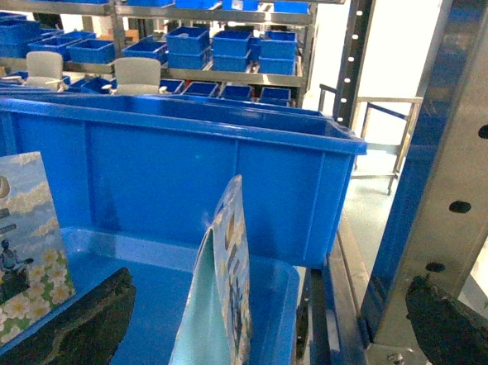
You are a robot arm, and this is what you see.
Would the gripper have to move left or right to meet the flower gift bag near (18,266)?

left

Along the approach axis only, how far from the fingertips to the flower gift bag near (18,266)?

about 0.15 m

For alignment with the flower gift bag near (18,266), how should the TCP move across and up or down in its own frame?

left 0.21 m and down 0.13 m

